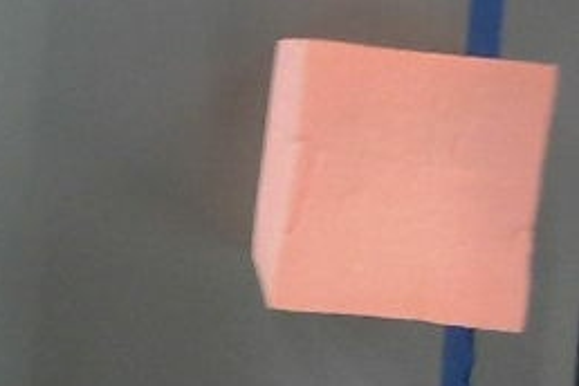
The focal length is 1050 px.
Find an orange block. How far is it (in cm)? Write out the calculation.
Location: (398, 203)
Endpoints: (388, 315), (416, 52)
Span in the image = √((416 − 388)² + (315 − 52)²) = 264 px
Real span ≈ 6.2 cm
Depth = focal length × real span / span in the image = 1050 × 6.2 / 264 = 24.7 cm
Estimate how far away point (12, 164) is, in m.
0.299
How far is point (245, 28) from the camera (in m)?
0.298
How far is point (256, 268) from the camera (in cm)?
30.1
